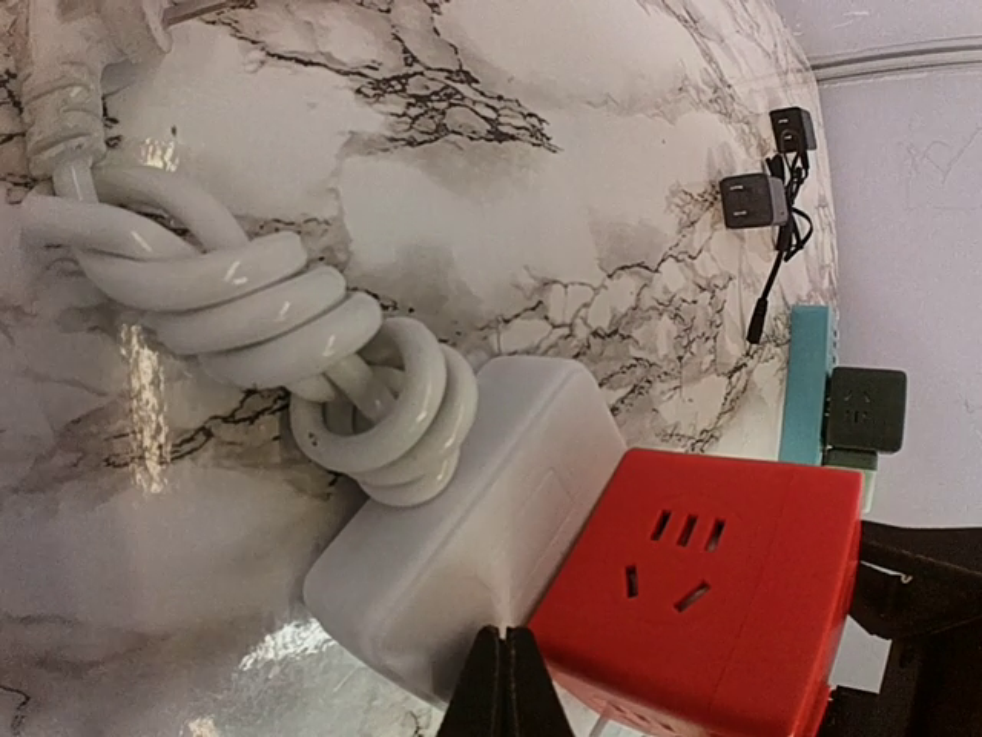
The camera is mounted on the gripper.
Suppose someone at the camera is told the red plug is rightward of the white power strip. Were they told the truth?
yes
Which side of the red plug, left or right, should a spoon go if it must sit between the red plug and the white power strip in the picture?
left
